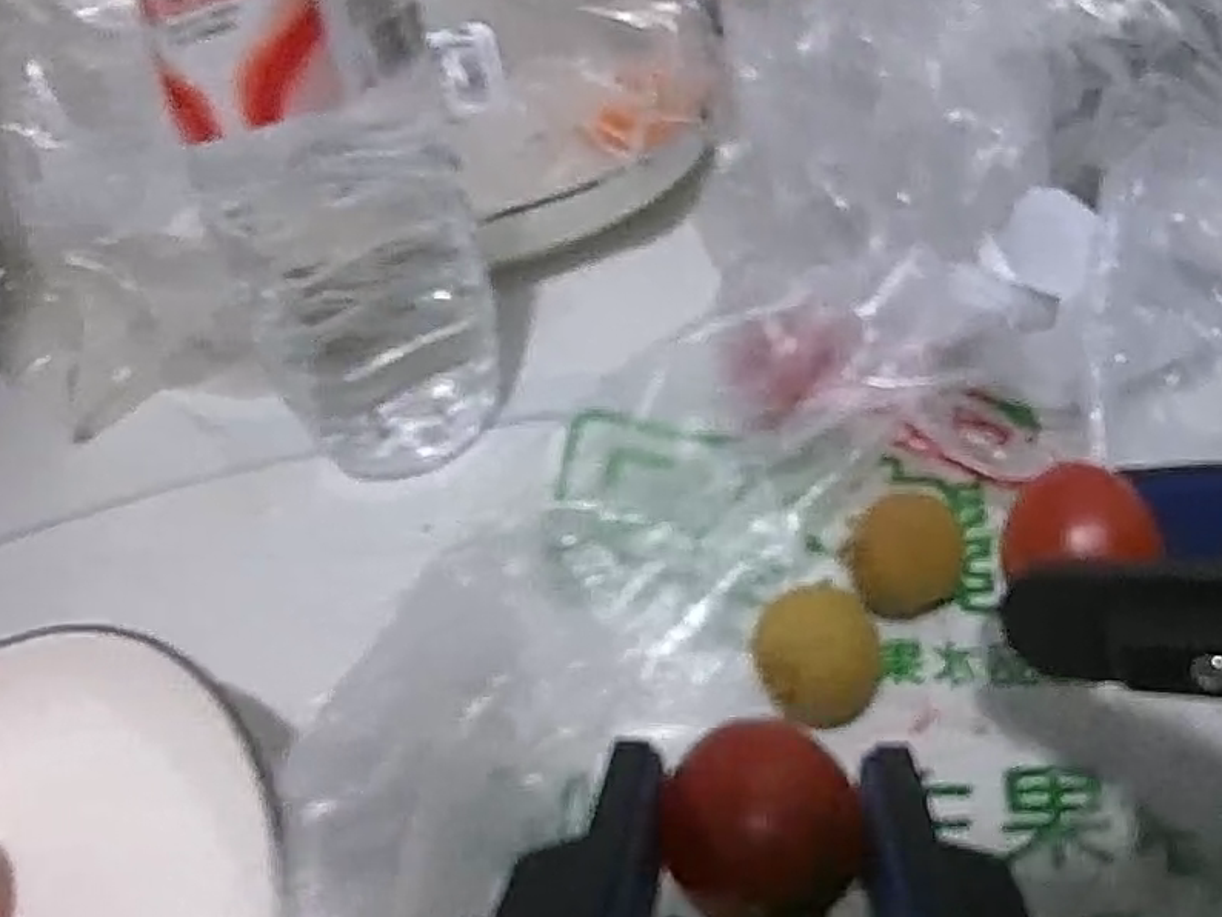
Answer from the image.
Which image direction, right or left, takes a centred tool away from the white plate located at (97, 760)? right
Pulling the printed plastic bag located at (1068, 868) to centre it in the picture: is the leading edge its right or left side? left
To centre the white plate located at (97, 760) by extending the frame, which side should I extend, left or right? left
